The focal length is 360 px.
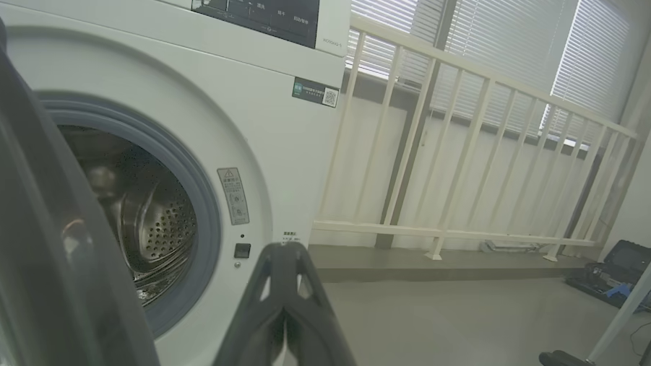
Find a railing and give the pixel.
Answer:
[446, 152]

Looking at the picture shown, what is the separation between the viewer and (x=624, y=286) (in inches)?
69.36

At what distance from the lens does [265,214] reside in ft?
1.547

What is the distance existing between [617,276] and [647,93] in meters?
1.034

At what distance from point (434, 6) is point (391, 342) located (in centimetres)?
128.9

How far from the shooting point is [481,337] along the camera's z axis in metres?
1.283

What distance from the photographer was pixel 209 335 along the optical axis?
19.21 inches

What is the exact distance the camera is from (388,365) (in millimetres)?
1035

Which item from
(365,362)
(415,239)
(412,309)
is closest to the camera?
(365,362)

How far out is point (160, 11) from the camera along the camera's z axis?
344 mm

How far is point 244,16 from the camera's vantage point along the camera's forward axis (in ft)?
1.266

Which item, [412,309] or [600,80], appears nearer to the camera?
[412,309]

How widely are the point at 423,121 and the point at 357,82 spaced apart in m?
0.333

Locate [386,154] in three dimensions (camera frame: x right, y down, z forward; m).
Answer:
(0.250, -0.119, 1.530)

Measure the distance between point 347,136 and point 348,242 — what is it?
21.13 inches

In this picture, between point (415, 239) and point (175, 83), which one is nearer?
point (175, 83)

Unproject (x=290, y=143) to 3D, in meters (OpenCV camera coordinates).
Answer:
(-0.045, -0.049, 0.447)

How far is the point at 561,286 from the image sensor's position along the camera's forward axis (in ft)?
6.152
